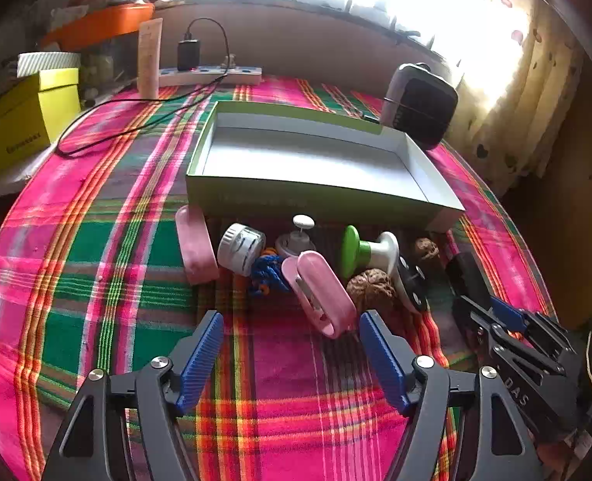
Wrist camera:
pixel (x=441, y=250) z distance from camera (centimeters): 19.8
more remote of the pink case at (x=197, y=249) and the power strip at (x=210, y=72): power strip
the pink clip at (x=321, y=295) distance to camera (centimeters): 11.5
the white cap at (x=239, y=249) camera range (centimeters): 12.5
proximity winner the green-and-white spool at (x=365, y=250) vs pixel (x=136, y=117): green-and-white spool at (x=365, y=250)
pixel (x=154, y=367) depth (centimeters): 6.3
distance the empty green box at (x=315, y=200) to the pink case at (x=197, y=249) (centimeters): 8.4
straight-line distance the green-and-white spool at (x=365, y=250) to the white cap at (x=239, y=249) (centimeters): 7.5
